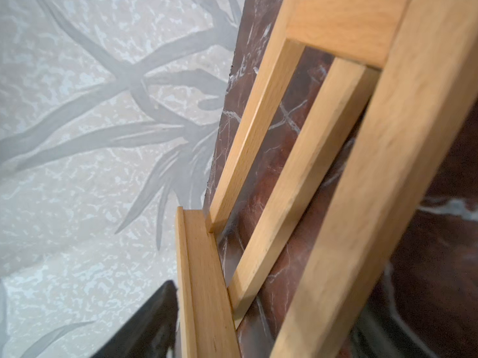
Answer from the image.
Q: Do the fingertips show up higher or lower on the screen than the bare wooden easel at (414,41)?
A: Lower
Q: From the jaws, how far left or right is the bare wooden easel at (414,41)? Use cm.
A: Right: 3.7 centimeters
